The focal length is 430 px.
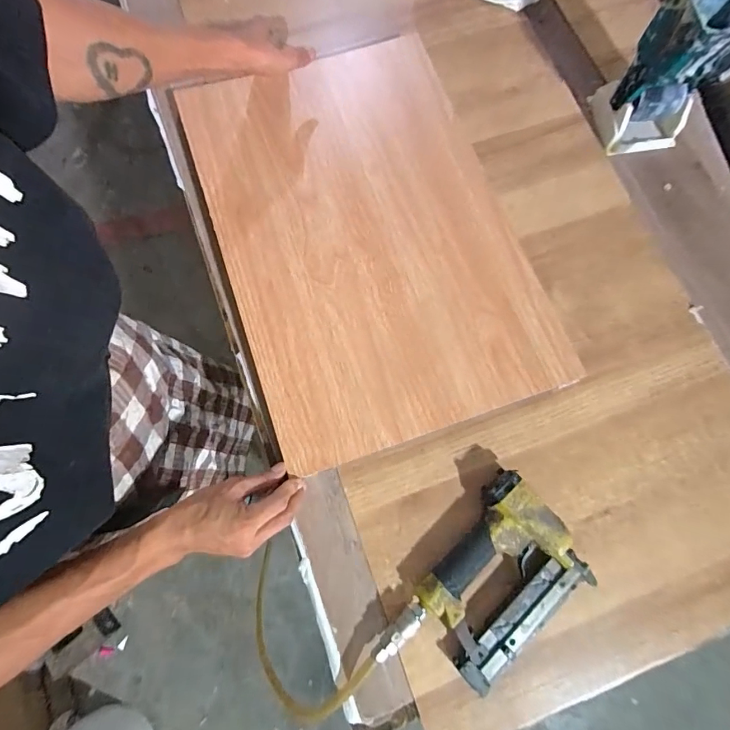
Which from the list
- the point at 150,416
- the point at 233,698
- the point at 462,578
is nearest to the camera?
the point at 462,578

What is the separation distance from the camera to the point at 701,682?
1273 millimetres

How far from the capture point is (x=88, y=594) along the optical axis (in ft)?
1.241

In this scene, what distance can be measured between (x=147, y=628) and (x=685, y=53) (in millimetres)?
1749

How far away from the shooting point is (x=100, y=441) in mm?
375

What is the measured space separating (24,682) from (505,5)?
1.937m

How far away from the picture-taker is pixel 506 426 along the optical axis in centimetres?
53.1

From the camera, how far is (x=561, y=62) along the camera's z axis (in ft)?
2.212

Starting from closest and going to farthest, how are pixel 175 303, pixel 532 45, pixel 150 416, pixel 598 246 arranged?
pixel 150 416 → pixel 598 246 → pixel 532 45 → pixel 175 303

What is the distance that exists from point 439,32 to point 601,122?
0.976 ft

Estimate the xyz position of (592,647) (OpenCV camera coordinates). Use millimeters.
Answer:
(249, 311, 468)

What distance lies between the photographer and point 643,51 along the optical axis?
54.3 centimetres

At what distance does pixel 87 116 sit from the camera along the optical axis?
1715mm

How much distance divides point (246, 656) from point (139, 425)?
1.122 meters

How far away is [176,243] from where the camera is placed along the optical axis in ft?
5.280

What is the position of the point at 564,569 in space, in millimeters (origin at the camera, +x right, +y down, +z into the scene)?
(218, 222, 464)

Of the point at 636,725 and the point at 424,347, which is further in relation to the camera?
the point at 636,725

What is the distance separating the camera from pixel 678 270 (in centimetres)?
59.6

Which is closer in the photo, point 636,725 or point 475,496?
point 475,496

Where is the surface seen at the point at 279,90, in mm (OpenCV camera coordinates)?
(-124, -399, 620)

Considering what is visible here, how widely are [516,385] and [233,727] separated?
1.371 metres

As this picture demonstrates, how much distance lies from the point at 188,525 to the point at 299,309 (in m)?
0.277
